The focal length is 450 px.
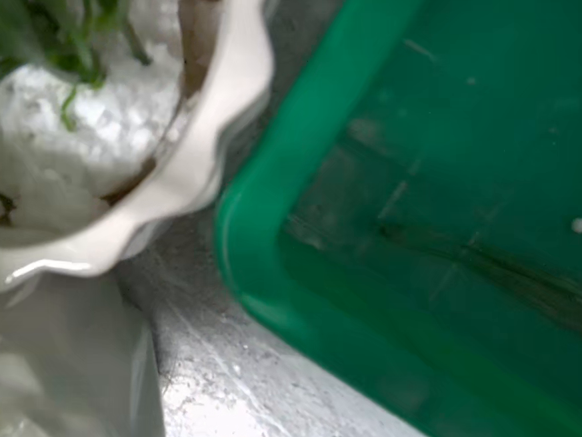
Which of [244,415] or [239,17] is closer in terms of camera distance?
[239,17]

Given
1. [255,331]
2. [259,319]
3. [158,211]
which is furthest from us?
[255,331]

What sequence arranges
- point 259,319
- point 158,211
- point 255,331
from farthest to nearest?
1. point 255,331
2. point 259,319
3. point 158,211

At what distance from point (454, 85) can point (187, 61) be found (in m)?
0.095

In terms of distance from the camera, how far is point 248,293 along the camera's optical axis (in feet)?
0.290

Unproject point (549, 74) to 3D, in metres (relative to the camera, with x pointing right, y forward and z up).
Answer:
(0.068, 0.163, 0.038)

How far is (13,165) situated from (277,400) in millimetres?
114

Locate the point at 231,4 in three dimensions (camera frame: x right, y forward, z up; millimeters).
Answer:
(-9, 70, 30)

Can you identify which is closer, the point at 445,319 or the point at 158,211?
the point at 158,211

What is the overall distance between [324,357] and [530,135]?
0.341 ft

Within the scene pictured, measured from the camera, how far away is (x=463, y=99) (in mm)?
159

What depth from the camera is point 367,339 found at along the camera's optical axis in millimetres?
95

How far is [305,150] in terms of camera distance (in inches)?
3.53

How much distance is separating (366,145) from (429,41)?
32 millimetres

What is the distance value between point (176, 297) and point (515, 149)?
4.30 inches

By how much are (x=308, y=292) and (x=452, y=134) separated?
0.283ft

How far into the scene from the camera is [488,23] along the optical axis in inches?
6.21

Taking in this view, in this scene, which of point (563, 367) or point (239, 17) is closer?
point (239, 17)

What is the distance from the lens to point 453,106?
158 millimetres

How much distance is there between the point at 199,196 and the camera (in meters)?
0.072

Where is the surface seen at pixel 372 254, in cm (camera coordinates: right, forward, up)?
(2.3, 15.8, -1.1)

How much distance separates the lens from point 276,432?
0.521 feet

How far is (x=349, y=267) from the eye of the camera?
0.156 metres
